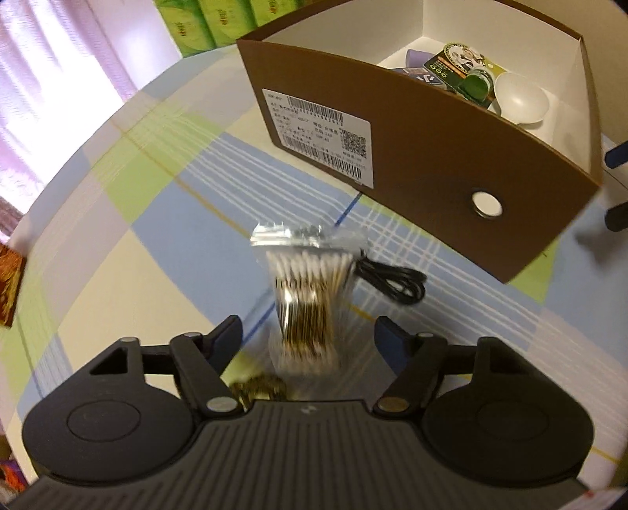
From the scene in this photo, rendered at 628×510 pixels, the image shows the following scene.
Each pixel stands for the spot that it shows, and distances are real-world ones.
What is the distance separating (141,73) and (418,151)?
4.299 feet

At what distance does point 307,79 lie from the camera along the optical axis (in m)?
0.162

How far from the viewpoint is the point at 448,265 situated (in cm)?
19.3

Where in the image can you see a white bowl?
(520, 100)

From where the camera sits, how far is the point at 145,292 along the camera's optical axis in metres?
0.219

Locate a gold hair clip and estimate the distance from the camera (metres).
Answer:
(257, 390), 0.168 metres

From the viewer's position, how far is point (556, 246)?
18.0cm

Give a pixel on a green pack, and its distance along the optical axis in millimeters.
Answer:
(457, 67), 271 millimeters

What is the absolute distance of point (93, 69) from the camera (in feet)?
2.532

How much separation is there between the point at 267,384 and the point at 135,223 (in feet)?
0.671

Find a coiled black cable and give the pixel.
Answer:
[397,279]

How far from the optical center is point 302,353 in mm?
159

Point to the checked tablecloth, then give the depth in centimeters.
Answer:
(165, 220), 25.0 centimeters

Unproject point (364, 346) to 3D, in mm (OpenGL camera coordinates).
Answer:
(35, -62, -179)

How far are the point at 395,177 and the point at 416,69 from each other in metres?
0.175

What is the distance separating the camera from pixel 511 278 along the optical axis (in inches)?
6.56

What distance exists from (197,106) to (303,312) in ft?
1.034

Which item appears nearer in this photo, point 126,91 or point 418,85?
point 418,85

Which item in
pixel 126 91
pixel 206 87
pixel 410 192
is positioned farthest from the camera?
pixel 126 91

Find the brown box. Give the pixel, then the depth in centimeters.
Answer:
(424, 165), 15.6 centimeters

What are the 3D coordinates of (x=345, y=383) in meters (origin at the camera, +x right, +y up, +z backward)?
(0.023, -0.084, -0.169)

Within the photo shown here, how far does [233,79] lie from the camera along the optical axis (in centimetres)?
35.0

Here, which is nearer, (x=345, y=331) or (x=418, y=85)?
(x=418, y=85)
